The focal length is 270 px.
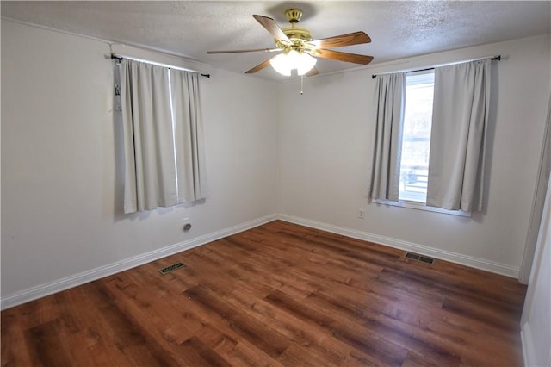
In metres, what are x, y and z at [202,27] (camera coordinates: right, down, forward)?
(-0.64, -1.36, 2.35)

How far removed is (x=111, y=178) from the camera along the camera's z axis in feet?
9.16

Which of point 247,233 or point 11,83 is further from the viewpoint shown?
point 247,233

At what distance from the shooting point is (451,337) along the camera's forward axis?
1971mm

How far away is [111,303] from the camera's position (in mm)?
2363

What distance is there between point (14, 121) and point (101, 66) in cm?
88

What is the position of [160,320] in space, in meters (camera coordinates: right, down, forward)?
(-0.92, 1.10, 2.15)

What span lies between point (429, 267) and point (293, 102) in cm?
302

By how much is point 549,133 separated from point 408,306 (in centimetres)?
202

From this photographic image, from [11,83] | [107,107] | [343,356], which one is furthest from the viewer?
[107,107]

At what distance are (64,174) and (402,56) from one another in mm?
3802

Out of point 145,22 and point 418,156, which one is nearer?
point 145,22

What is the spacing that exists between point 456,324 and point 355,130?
252 centimetres

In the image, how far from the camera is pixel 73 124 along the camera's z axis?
252 cm

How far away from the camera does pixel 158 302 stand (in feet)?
7.81

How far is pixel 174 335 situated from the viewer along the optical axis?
1.99m

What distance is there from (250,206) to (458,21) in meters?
3.35

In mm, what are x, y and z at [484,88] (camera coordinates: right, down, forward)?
(2141, -976, 2762)

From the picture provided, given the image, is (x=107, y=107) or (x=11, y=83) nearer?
(x=11, y=83)

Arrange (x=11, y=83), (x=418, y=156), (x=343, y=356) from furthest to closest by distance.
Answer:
1. (x=418, y=156)
2. (x=11, y=83)
3. (x=343, y=356)

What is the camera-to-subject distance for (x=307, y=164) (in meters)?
4.37

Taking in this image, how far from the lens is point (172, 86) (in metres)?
3.14

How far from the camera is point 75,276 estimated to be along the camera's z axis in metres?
2.65
